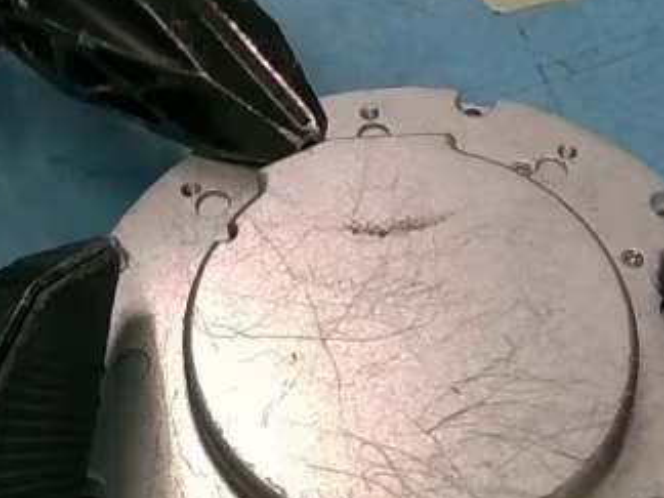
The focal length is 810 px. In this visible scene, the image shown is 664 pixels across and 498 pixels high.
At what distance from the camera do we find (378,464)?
0.086 meters

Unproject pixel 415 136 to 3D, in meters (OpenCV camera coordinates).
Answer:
(0.011, -0.016, 0.112)

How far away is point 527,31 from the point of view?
0.638ft

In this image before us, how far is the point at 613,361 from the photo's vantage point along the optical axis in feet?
0.304

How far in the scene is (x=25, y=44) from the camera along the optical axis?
12.5 cm

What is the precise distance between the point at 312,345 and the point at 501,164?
3.7cm

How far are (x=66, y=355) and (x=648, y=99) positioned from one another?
144mm

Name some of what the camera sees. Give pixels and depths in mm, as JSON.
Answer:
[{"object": "housing", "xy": [408, 378], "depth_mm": 92}]

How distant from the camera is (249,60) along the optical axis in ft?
0.388

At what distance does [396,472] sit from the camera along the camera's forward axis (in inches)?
3.37

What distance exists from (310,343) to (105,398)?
25mm

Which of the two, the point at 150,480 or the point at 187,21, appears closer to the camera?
the point at 150,480

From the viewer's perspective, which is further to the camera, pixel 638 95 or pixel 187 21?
pixel 638 95

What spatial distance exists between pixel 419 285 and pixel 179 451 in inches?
1.32

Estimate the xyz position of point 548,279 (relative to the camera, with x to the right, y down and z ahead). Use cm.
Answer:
(2.6, 0.4, 9.9)

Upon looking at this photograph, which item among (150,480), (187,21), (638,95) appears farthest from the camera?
(638,95)

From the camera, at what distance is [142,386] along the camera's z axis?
0.313ft

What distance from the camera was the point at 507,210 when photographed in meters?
0.105
